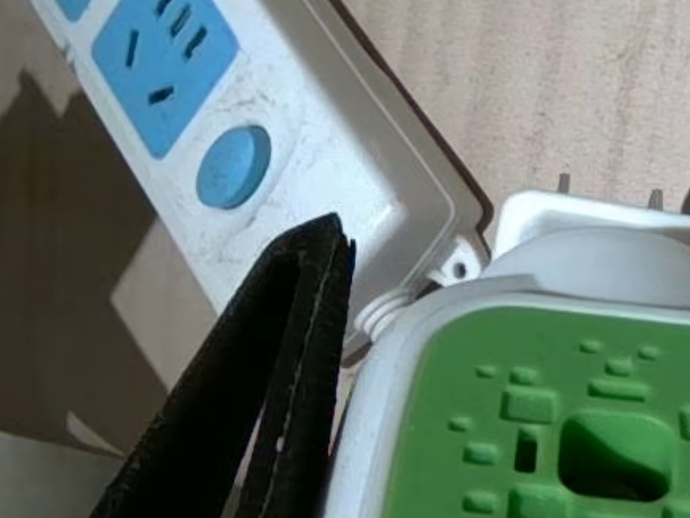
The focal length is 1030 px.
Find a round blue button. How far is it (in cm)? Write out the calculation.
Pixel: (238, 156)
Edge pixels: (223, 208), (243, 126)
Apparent span = √((243 - 223)² + (208 - 126)²) = 84 px
True span ≈ 1.9 cm
Depth = focal length · true span / apparent span = 1030 · 1.9 / 84 = 23.3 cm
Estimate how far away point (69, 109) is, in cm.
28.8
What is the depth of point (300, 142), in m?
0.215
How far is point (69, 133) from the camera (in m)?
0.289
